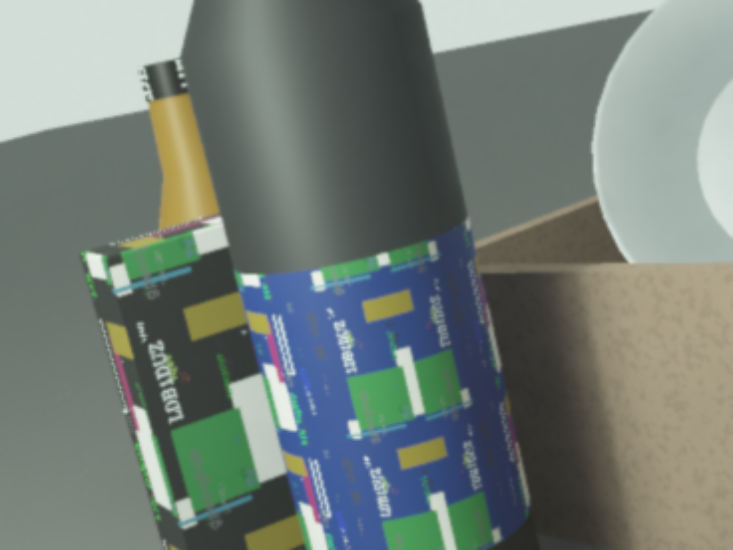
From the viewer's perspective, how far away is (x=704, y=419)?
0.529 meters

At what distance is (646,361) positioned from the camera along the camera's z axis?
21.37 inches

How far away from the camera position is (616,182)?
637 mm

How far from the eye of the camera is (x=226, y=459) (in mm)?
597

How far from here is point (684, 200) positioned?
636 millimetres

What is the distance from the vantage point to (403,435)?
50.0 cm

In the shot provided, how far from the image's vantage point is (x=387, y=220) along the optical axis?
48.9cm
